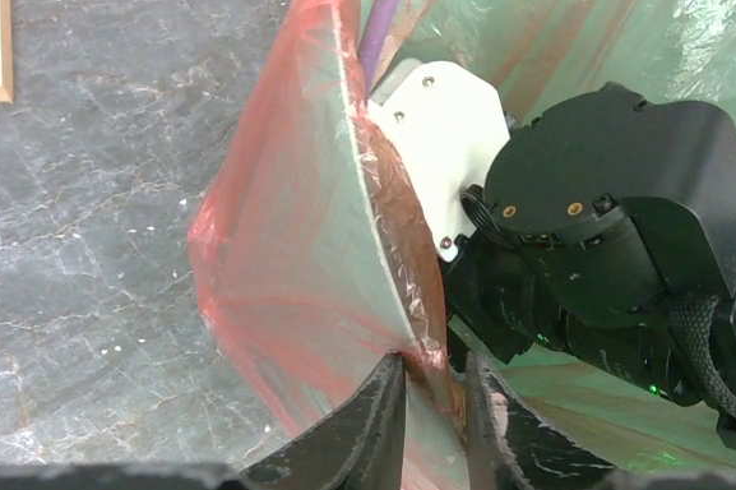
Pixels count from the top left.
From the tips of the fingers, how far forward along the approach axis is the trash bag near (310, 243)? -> 3.0 cm
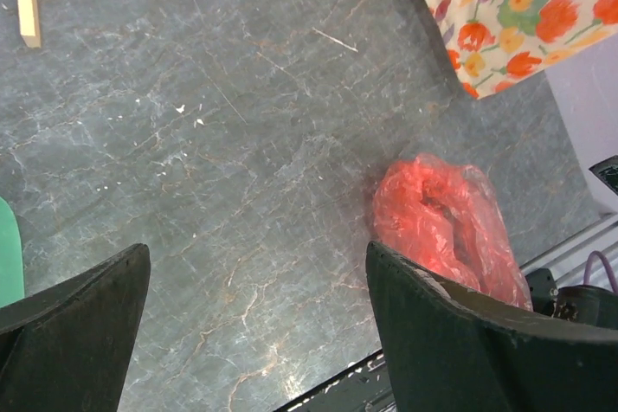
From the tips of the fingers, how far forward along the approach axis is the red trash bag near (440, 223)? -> 16.7 cm
